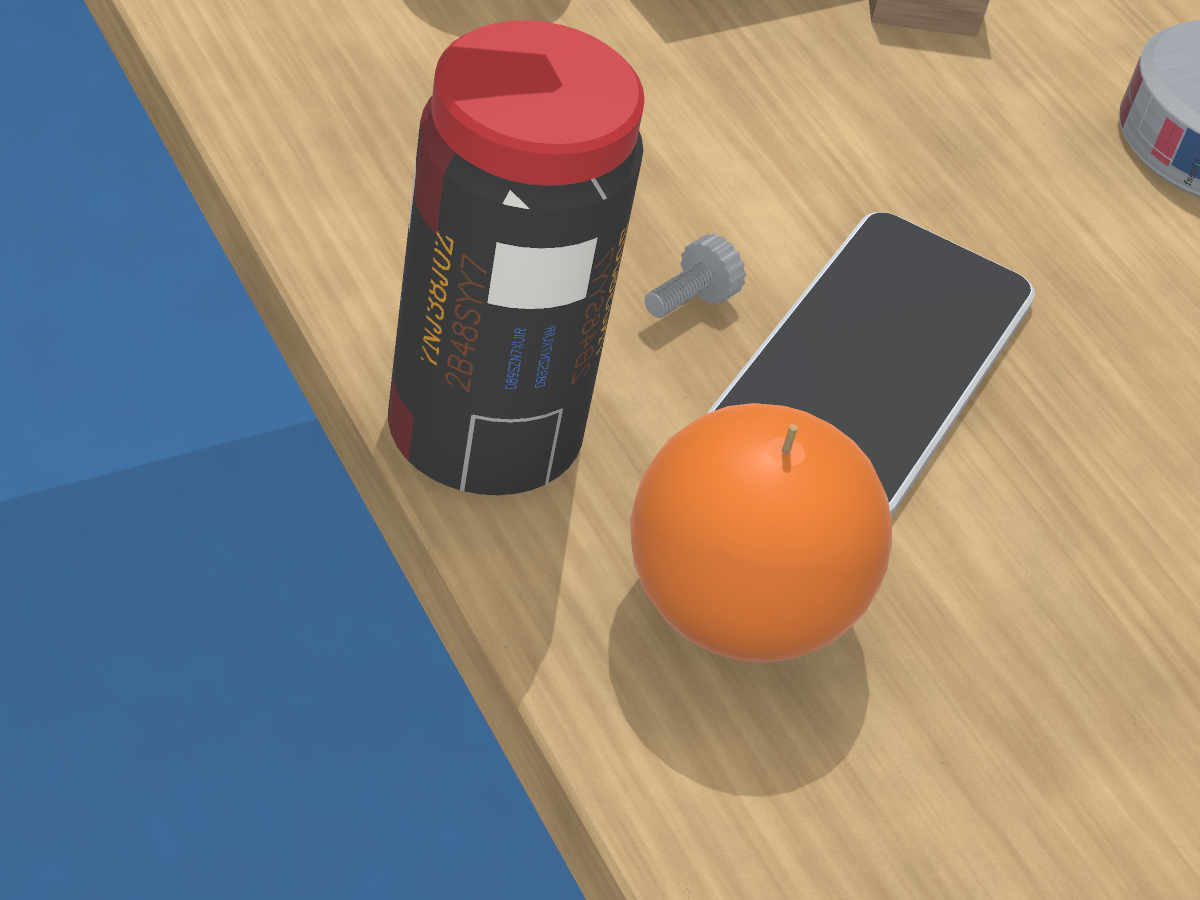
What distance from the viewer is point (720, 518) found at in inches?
24.08

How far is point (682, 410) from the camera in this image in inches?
28.71

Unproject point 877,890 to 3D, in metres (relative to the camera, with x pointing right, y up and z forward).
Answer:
(0.079, -0.126, 0.610)

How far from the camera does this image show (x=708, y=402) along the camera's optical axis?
2.407ft

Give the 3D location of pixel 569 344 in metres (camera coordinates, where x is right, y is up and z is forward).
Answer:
(-0.009, 0.032, 0.641)

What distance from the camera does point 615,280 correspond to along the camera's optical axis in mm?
646

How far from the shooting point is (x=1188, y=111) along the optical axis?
0.834 metres

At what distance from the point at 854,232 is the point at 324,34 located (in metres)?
0.225

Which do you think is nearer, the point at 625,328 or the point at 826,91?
the point at 625,328

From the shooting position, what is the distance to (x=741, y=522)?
0.609 m

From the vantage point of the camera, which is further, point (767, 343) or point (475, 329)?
point (767, 343)

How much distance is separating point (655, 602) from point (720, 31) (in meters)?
0.330

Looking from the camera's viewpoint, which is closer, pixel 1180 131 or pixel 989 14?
pixel 1180 131

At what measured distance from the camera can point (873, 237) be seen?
794mm

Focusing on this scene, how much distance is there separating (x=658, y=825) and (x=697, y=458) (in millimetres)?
107

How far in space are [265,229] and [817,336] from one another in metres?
0.200

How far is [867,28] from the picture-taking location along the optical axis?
90.0cm
